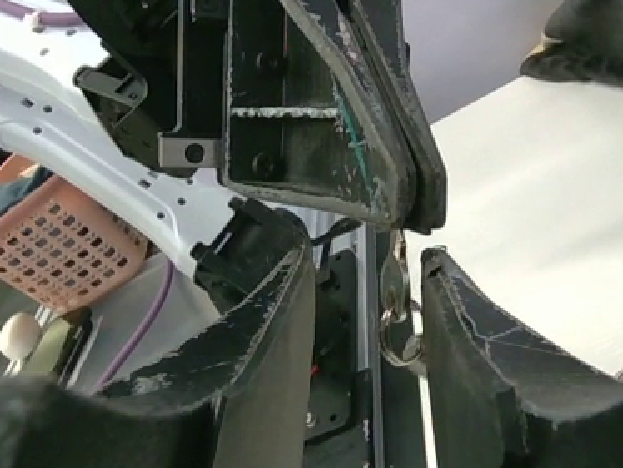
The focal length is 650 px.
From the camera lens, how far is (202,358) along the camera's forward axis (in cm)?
8.8

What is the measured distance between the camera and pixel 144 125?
12.33 inches

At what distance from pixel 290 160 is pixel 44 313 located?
932 millimetres

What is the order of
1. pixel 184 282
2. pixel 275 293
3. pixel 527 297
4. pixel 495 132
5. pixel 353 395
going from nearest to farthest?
pixel 275 293 < pixel 527 297 < pixel 353 395 < pixel 495 132 < pixel 184 282

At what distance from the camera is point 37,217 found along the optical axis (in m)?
0.82

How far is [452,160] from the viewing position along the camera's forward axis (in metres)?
0.66

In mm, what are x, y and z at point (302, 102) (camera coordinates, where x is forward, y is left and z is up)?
(177, 2, 36)

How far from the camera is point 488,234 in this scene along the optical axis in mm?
551

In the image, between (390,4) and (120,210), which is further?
(120,210)

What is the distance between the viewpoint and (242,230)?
0.49 m

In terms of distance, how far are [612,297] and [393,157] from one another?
1.175ft

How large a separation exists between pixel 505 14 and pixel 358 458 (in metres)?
0.49

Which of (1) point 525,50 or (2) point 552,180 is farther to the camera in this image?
(1) point 525,50

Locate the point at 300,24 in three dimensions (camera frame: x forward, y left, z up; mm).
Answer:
(159, 3, 52)

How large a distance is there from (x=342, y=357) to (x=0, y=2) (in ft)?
1.16

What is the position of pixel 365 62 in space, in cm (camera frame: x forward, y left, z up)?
(15.2, -1.3, 4.1)

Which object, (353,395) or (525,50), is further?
(525,50)

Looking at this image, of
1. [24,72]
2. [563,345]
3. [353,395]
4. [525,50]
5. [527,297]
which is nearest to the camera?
[24,72]

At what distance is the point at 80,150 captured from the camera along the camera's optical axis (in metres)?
0.49

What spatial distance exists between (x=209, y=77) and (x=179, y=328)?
0.58 metres

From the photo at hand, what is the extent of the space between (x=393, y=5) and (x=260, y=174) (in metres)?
0.06

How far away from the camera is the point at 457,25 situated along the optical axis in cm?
70.3

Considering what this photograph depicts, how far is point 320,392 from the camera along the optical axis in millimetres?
536
